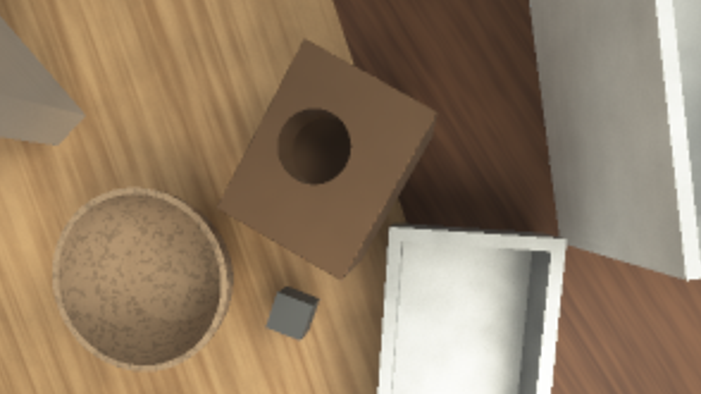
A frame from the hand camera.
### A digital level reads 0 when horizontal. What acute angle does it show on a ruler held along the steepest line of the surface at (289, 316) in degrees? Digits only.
0

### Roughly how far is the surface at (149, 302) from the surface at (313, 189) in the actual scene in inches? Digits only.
6

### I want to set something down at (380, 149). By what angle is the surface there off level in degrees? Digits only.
0

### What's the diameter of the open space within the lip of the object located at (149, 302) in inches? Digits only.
3

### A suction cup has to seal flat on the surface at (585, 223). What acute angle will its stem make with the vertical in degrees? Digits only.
90

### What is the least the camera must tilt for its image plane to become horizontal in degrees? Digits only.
7

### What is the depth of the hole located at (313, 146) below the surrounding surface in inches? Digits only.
1

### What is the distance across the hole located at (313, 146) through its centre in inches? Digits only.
1

